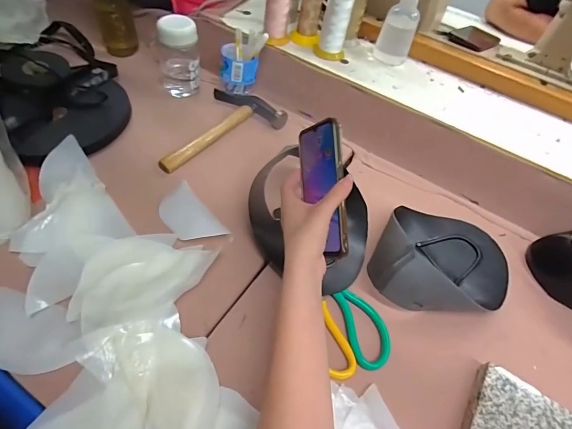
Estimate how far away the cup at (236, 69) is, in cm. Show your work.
Edge pixels: (233, 43), (233, 93)
Actual size ≈ 9.6 cm
Size in pixels = 93 - 43 = 50 px
Focal length ≈ 370 px
Distance = focal length × actual size / size in pixels = 370 × 9.6 / 50 = 71.0 cm
